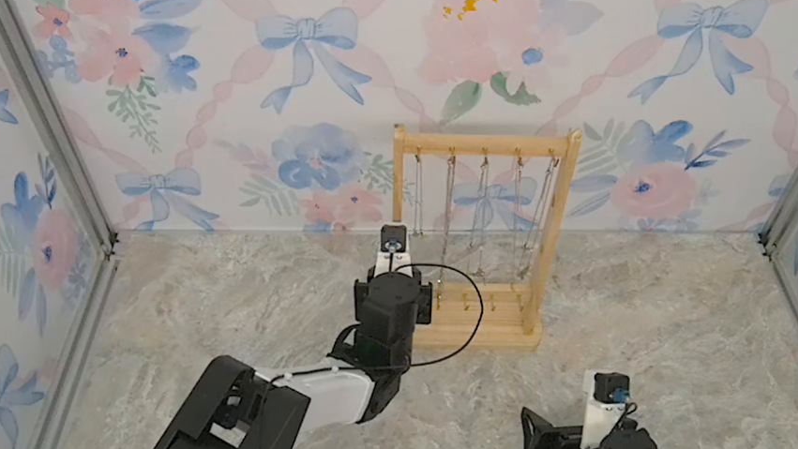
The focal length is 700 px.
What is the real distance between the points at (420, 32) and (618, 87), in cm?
30.9
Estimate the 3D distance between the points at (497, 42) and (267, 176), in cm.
43.1
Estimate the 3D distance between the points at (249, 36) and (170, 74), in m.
0.139
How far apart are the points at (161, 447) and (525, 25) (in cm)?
74.7
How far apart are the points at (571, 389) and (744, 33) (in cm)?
55.8
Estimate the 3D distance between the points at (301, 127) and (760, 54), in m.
0.683
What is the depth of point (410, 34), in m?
0.982
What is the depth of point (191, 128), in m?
1.103
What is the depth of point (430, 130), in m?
1.102
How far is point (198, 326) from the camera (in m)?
1.111
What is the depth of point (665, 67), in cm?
102.4
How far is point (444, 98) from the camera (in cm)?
106.2
